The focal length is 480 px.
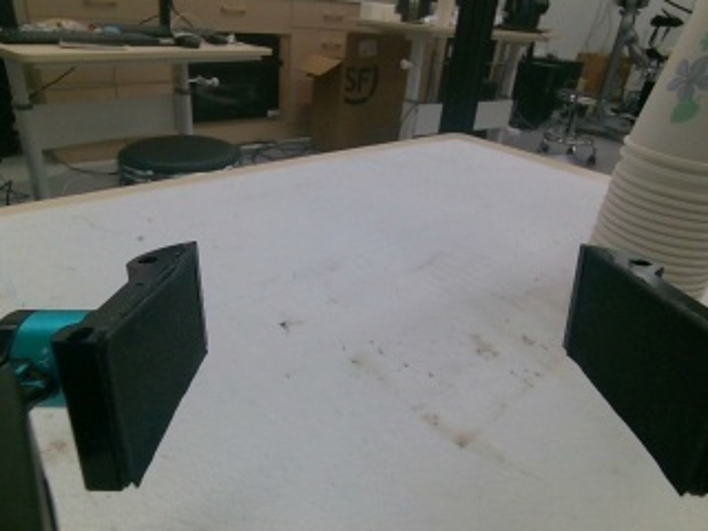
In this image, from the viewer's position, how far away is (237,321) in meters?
0.281

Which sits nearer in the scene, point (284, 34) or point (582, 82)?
point (284, 34)

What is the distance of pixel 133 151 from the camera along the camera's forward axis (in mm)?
1205

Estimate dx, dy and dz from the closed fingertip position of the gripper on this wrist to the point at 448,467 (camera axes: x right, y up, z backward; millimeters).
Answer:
(33, -78, -90)

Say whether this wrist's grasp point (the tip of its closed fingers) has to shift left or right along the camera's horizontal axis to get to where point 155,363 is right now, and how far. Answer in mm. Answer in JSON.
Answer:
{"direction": "left", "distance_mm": 40}

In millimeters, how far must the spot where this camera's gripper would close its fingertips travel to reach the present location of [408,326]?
182

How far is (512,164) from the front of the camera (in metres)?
0.637

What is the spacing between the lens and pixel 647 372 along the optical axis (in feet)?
0.268

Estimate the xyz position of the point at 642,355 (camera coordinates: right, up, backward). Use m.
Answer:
(0.049, -0.015, -0.083)

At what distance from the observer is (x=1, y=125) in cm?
204.3

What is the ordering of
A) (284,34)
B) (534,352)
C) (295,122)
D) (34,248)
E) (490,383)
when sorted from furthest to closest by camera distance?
(295,122)
(284,34)
(34,248)
(534,352)
(490,383)

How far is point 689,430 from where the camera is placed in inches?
2.86

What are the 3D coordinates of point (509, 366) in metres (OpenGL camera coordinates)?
(0.086, -0.056, -0.267)

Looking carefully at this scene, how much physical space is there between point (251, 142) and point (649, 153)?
271.3 cm

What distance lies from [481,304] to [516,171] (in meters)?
0.346

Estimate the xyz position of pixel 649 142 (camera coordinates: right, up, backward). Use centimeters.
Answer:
(16.7, 6.9, -27.3)

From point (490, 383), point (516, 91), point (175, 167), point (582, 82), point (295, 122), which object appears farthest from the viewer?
point (582, 82)

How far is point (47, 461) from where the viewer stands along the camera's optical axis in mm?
187

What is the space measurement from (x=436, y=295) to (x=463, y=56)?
127.1cm

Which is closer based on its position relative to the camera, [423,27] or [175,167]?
[175,167]

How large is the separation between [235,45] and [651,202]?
64.27 inches

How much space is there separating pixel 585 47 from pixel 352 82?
2.459 metres

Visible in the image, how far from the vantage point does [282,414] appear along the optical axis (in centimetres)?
22.1

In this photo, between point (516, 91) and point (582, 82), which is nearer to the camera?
point (516, 91)

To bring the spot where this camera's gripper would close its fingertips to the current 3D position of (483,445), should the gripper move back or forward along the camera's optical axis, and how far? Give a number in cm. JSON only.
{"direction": "forward", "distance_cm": 10.3}

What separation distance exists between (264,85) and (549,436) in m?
2.782

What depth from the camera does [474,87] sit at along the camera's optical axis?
4.720 feet
